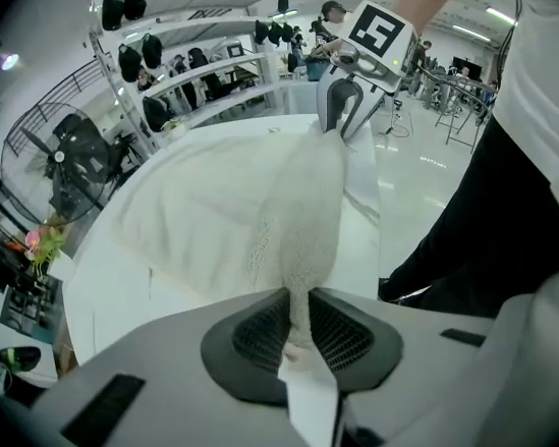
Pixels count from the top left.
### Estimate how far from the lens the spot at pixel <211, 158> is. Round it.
30 cm.

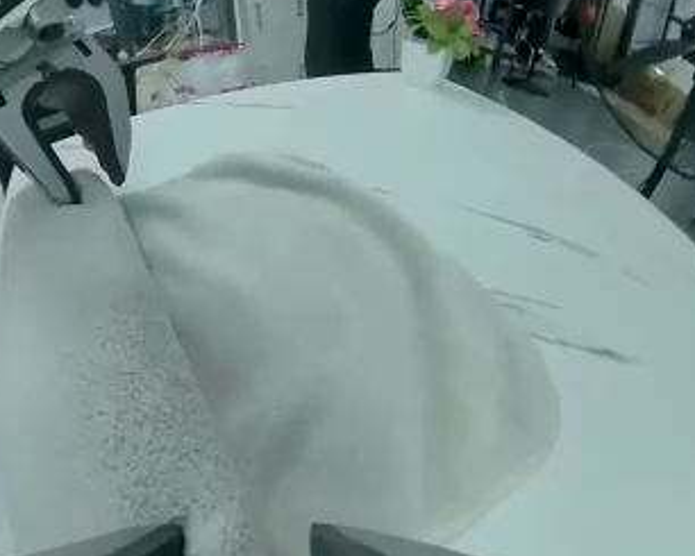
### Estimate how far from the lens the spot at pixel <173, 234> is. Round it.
22 cm.

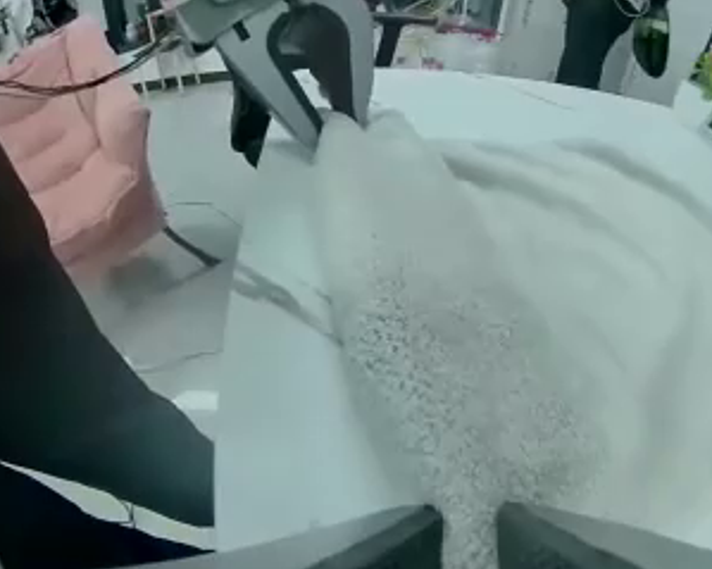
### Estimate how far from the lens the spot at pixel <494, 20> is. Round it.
234 cm.

